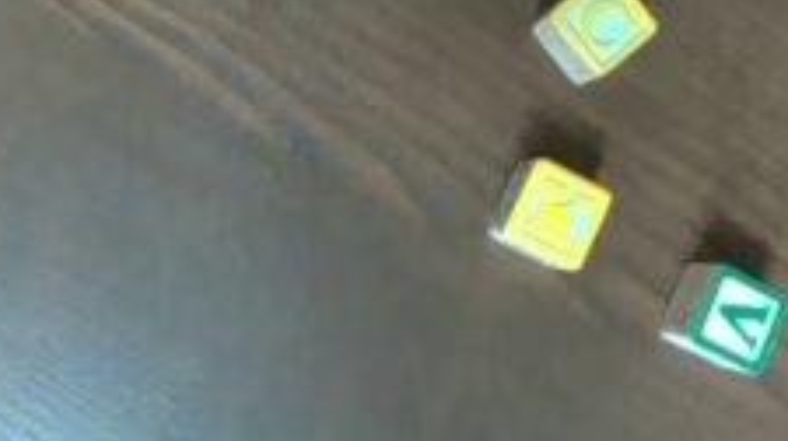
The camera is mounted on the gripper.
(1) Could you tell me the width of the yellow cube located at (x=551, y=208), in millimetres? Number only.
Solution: 36
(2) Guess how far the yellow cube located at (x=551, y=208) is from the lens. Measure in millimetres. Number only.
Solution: 399
